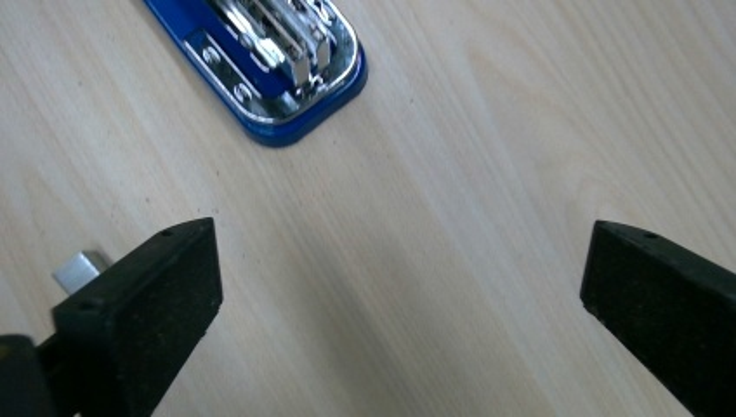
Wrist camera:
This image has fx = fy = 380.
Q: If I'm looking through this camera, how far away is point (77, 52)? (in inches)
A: Depth: 6 inches.
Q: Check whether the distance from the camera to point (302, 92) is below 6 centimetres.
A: no
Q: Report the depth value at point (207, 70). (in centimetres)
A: 13 centimetres, roughly.
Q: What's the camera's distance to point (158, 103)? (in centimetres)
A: The depth is 15 centimetres.
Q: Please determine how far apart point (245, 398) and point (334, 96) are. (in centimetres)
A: The distance is about 12 centimetres.
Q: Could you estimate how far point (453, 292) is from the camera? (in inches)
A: About 6 inches.
